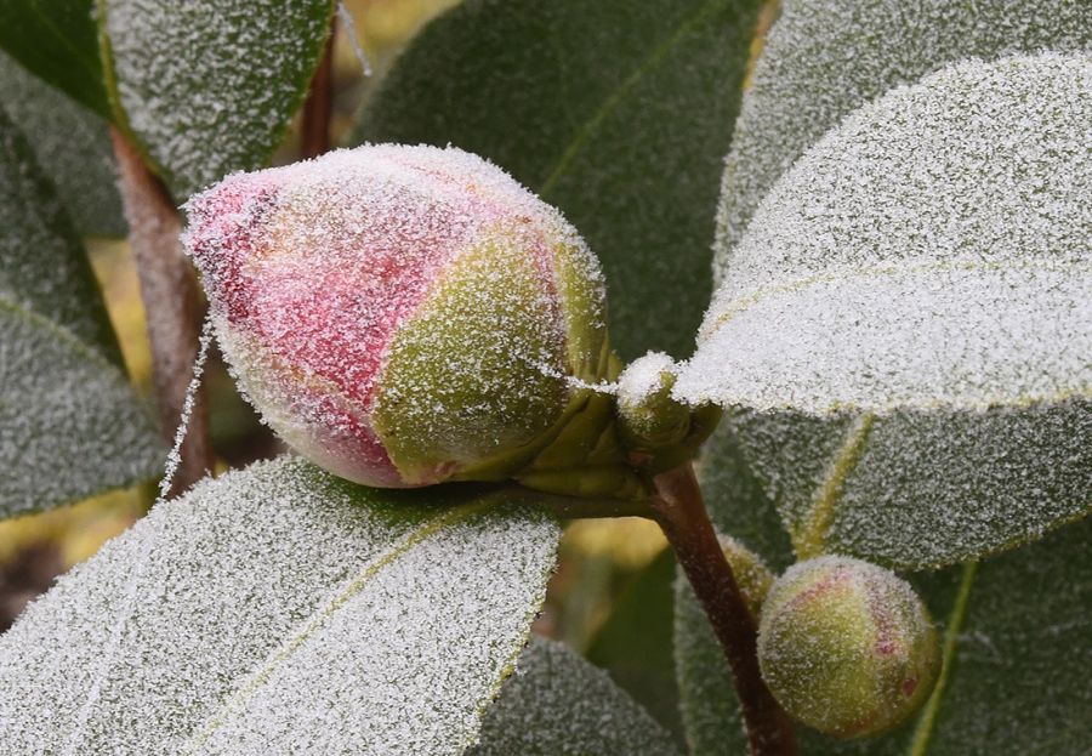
Query: Report the depth value at the green leaf at column 643, row 641.
Result: Roughly 8.3 in.
Query: Estimate the true distance between the brown stem at column 165, row 303 and the green leaf at column 643, row 641.
Result: Roughly 2.5 in.
Query: From the camera's point of view, which is nearer: the surface at column 420, row 318 or the surface at column 735, row 499?
Result: The surface at column 420, row 318.
Query: The surface at column 735, row 499 from the surface at column 495, row 426, distance?
Result: Roughly 2.3 in.
Query: What's the range from the camera to the brown stem at column 165, row 303?
Result: Roughly 6.9 in.
